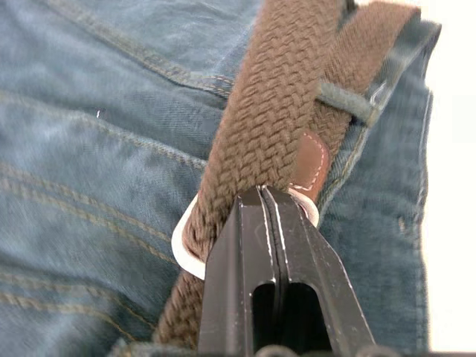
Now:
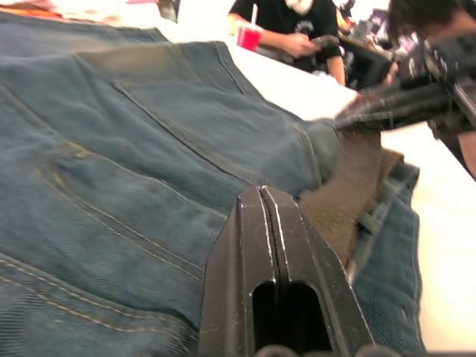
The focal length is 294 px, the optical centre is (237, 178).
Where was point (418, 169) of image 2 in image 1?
[439, 25]
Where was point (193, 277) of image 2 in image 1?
[129, 232]
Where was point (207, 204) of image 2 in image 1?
[148, 134]
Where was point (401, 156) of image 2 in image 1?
[418, 10]
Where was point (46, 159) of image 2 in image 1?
out of view
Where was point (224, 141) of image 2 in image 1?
[177, 41]
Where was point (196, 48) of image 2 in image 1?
out of view
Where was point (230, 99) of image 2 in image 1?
out of view
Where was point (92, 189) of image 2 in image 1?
[3, 145]
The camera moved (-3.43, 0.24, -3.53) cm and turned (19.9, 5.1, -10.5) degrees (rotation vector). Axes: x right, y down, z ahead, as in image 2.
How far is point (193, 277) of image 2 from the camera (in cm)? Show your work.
In image 1: (129, 232)
Lens distortion: small
Without the rotation = (129, 232) rotated by (-19.9, -5.1, 10.5) degrees = (62, 326)
Parallax in x = 62 − 193 = -131 px
Pixels from centre = 62 − 237 = -175 px
Depth = (focal length × move right − pixels from centre × move ahead) ÷ parallax = (294 × (-3.43) − (-175) × (-3.53)) ÷ (-131) = (-1008.42 − 617.75) ÷ (-131) = -1626.17 ÷ (-131) = 12.4 cm
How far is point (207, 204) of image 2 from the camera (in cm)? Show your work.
In image 1: (148, 134)
Lens distortion: small
Without the rotation = (148, 134) rotated by (-19.9, -5.1, 10.5) degrees = (119, 218)
Parallax in x = 119 − 207 = -88 px
Pixels from centre = 119 − 237 = -118 px
Depth = (focal length × move right − pixels from centre × move ahead) ÷ parallax = (294 × (-3.43) − (-118) × (-3.53)) ÷ (-88) = (-1008.42 − 416.54) ÷ (-88) = -1424.96 ÷ (-88) = 16.2 cm
